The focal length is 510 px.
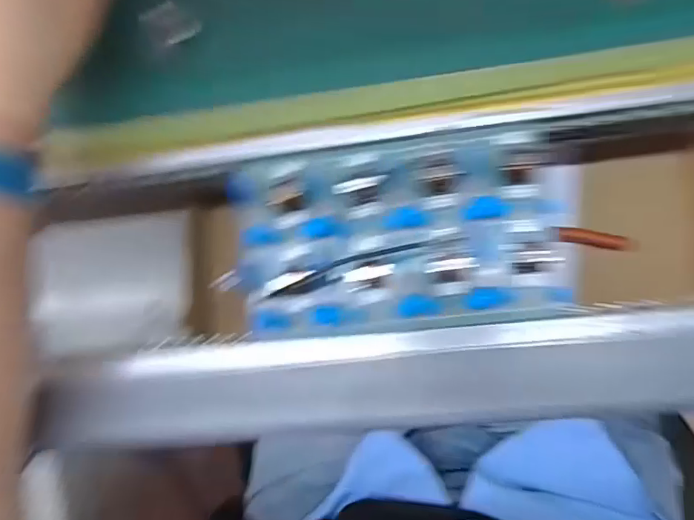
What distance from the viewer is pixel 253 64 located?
311 mm

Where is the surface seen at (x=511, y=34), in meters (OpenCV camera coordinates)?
(0.097, -0.133, 0.303)

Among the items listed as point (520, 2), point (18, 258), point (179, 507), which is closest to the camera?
point (18, 258)

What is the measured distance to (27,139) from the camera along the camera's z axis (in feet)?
0.82

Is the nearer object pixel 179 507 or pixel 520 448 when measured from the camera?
pixel 520 448

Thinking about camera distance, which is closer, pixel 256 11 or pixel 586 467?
pixel 256 11

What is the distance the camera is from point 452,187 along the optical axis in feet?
0.87

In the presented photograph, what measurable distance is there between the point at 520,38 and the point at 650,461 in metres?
0.31

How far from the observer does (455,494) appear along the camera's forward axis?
36.0cm

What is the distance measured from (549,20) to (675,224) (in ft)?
0.58

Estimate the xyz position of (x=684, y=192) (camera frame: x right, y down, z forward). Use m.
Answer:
(0.236, -0.047, 0.360)

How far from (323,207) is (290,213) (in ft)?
0.06

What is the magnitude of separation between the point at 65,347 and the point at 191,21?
367 mm

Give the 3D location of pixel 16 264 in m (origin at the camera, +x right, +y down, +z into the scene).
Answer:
(-0.166, 0.002, 0.258)

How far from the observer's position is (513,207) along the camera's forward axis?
26.3 centimetres

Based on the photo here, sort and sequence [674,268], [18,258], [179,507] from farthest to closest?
[179,507]
[674,268]
[18,258]

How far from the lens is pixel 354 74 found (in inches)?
12.52

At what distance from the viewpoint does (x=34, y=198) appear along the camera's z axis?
0.866ft

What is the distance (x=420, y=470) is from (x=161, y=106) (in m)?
0.31

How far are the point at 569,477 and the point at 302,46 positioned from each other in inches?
13.51

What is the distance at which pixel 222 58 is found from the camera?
1.006ft

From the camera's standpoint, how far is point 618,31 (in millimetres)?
277

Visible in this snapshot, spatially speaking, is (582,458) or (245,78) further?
(582,458)
